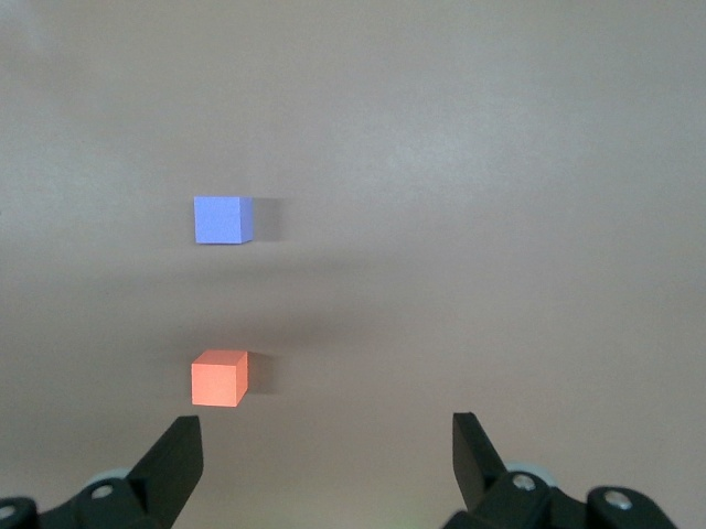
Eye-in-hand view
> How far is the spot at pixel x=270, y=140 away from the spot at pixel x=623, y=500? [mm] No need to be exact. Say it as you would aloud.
five hundred seventy-three millimetres
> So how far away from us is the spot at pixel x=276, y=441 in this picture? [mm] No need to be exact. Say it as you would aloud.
six hundred sixty-seven millimetres
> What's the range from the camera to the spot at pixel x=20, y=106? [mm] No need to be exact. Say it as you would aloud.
five hundred ninety millimetres
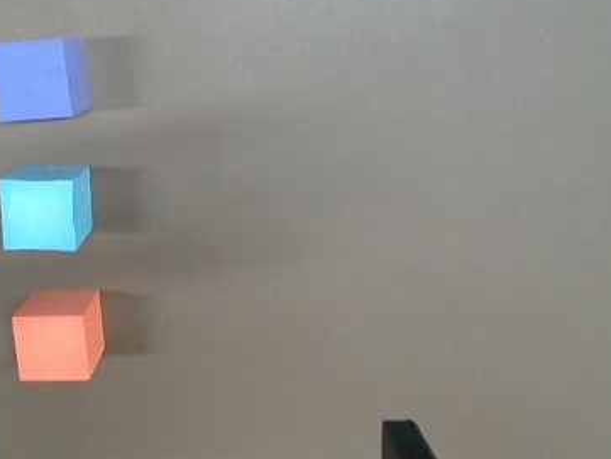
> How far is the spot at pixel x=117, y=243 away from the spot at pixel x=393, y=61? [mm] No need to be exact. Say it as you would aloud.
two hundred ninety-one millimetres
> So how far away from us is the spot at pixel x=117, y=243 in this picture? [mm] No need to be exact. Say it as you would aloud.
five hundred eighty-seven millimetres
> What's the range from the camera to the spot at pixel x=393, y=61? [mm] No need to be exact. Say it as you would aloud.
five hundred fifty-four millimetres
